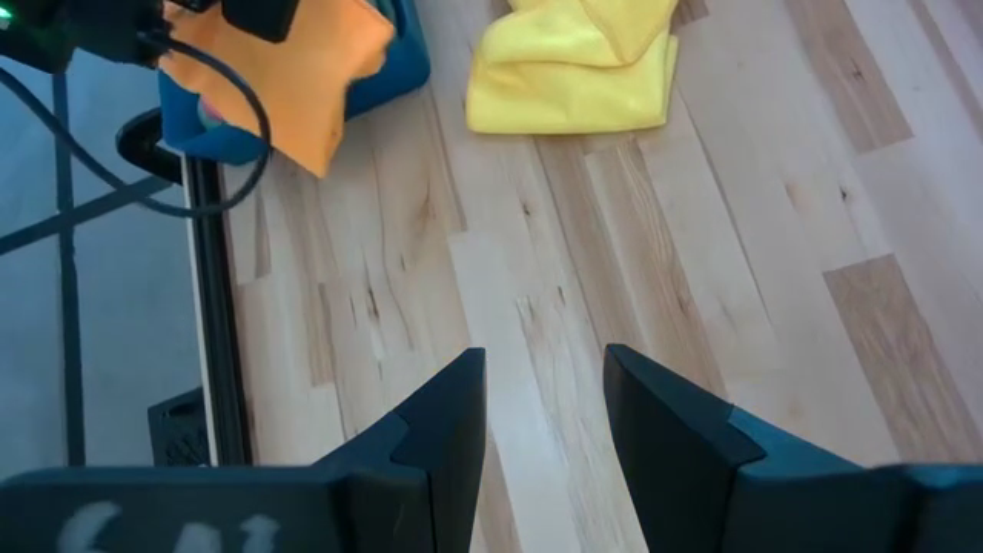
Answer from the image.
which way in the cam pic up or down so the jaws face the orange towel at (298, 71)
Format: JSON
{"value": "up"}
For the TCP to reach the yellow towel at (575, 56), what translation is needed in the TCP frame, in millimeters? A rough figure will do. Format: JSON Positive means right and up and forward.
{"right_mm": 51, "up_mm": 89, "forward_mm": 331}
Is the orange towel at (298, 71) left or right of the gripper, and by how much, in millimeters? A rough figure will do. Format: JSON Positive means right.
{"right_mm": -159}
